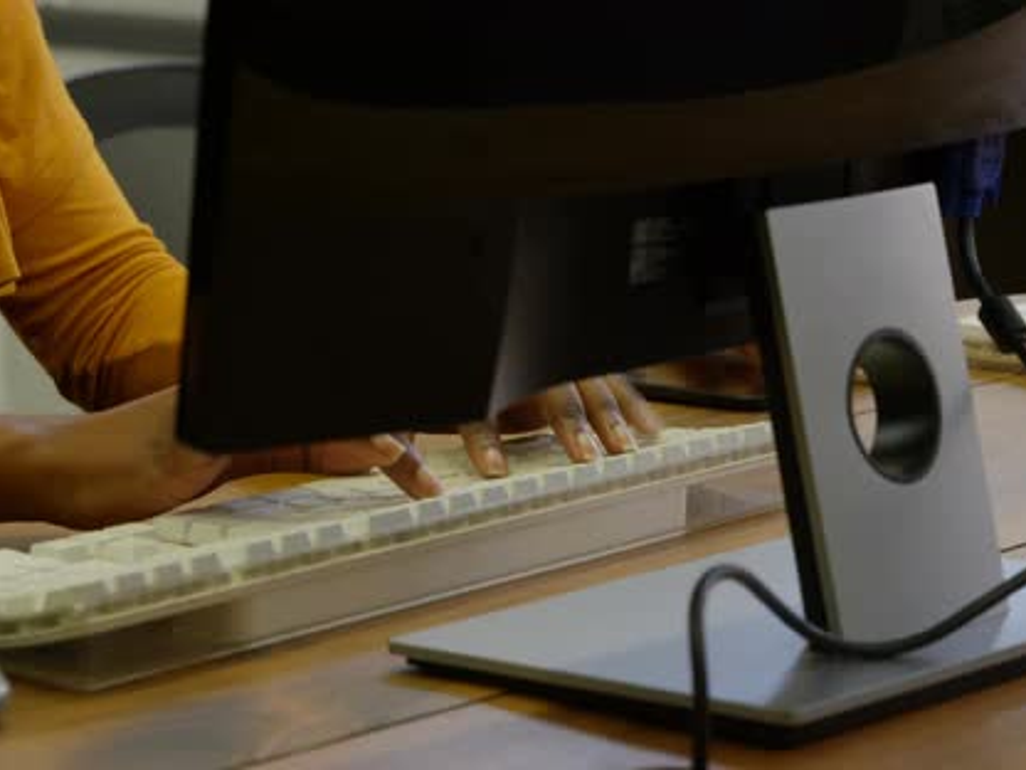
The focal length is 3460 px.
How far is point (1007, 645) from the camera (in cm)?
119.8
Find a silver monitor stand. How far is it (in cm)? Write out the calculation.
Location: (842, 519)
Endpoints: (642, 712), (968, 378)
Span in the image = √((968 - 642)² + (712 - 378)²) = 467 px
Physical span ≈ 16.0 cm
Depth = focal length · physical span / span in the image = 3460 · 16.0 / 467 = 118.5 cm
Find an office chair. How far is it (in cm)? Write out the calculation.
Location: (146, 139)
Endpoints: (127, 67), (183, 260)
Span in the image = √((183 - 127)² + (260 - 67)²) = 201 px
Physical span ≈ 12.4 cm
Depth = focal length · physical span / span in the image = 3460 · 12.4 / 201 = 213.5 cm
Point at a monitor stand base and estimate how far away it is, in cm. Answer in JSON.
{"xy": [775, 660], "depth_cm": 117.0}
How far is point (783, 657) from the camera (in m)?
1.172
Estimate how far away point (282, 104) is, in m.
1.021
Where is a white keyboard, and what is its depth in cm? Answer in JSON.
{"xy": [324, 549], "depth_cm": 126.0}
